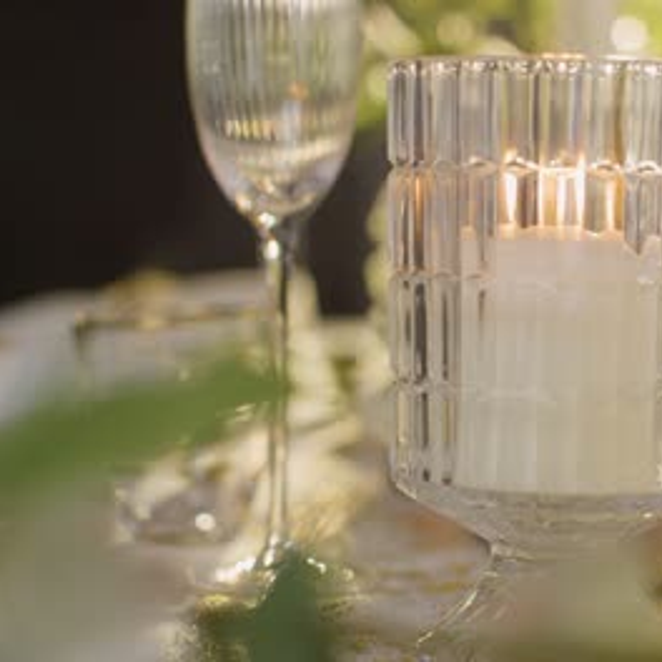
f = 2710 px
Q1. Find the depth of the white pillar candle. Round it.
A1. 27 inches

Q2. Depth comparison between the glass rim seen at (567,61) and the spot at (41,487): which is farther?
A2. the glass rim seen at (567,61)

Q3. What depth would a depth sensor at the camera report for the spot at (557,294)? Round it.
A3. 27 inches

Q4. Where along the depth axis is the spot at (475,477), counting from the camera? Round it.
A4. 27 inches

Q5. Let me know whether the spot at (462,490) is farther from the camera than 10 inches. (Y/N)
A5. Y

